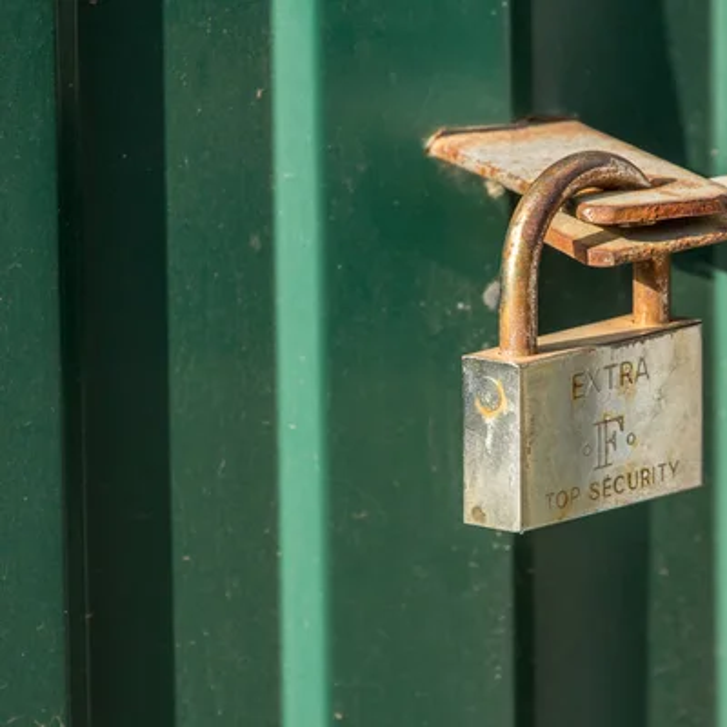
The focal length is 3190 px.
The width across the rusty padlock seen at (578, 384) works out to 0.057 m.
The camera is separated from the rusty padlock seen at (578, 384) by 0.769 m.
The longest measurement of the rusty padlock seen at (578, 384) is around 0.089 m.
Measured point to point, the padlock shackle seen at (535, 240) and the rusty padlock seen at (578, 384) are 0.040 m apart.
